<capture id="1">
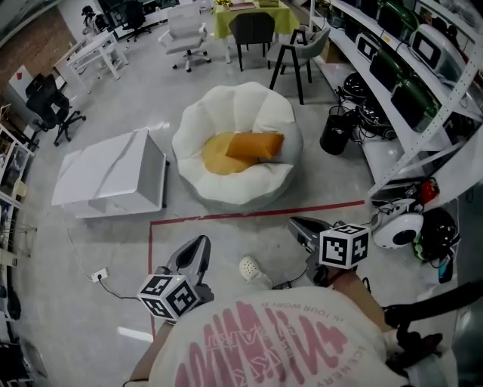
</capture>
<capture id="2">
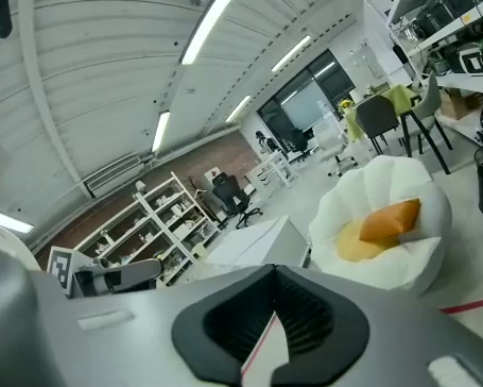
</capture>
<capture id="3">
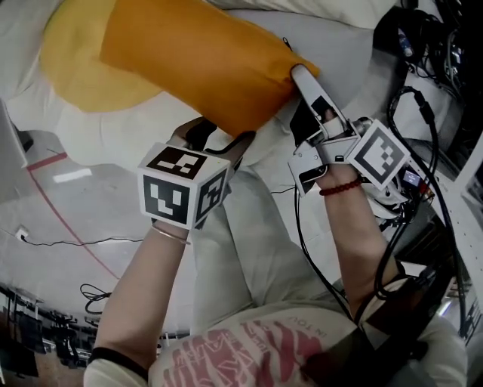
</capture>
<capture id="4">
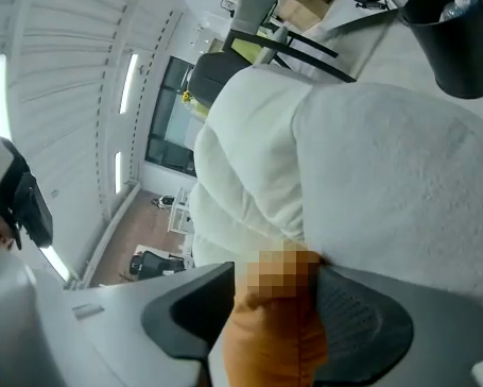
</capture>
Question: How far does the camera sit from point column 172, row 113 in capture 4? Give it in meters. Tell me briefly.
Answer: 4.49 m from the camera.

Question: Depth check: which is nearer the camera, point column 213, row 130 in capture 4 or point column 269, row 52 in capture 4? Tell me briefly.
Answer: Closer: point column 213, row 130 in capture 4

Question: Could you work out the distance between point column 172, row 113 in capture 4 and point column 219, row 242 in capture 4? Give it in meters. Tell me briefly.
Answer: About 5.09 m, straight-line.

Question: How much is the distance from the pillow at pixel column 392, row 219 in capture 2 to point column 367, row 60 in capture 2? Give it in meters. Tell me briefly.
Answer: Somewhere around 4.71 m.

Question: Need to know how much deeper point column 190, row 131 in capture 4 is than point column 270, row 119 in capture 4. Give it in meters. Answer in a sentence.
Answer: That's about 1.88 m.

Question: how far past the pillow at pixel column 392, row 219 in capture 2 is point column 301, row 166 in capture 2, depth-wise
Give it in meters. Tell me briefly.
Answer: Approximately 3.87 m.

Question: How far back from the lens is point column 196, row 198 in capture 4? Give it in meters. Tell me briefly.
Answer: Maybe 0.57 m.

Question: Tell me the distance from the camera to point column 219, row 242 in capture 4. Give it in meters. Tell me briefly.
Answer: 0.58 m from the camera.

